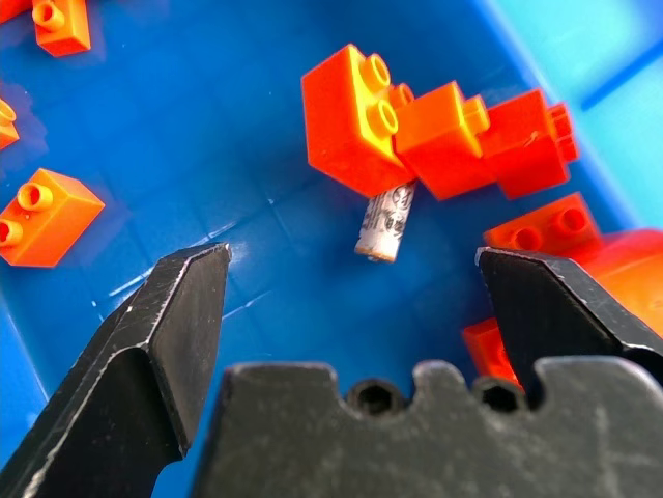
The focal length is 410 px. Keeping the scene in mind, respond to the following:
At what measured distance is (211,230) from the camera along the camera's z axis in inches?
6.15

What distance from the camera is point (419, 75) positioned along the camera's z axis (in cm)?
14.4

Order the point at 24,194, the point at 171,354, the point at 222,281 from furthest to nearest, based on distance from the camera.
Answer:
the point at 24,194
the point at 222,281
the point at 171,354

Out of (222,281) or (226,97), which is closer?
(222,281)

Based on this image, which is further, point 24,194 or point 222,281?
point 24,194

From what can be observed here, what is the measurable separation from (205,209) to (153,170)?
0.03 metres

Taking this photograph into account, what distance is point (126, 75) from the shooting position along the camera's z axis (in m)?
0.17

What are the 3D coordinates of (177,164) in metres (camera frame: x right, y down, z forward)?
(-0.059, -0.033, 0.161)

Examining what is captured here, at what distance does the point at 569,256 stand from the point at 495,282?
3.1cm

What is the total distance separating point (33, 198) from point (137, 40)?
7.7 centimetres

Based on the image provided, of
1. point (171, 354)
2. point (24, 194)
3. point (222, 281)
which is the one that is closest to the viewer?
point (171, 354)

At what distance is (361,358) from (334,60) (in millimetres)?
96

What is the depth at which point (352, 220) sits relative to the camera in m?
0.15

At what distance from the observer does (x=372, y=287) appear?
145 millimetres

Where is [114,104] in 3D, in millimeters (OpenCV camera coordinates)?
(-87, -59, 167)

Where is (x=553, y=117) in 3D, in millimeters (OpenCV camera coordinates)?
(64, -37, 114)

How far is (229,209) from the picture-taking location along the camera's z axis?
0.513ft

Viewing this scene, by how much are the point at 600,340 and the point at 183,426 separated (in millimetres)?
69

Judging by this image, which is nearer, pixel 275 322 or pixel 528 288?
pixel 528 288

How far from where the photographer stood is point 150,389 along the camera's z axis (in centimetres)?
6.4

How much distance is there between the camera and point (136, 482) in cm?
6.1

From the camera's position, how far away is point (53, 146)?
0.17 metres

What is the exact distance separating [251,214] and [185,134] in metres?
0.04
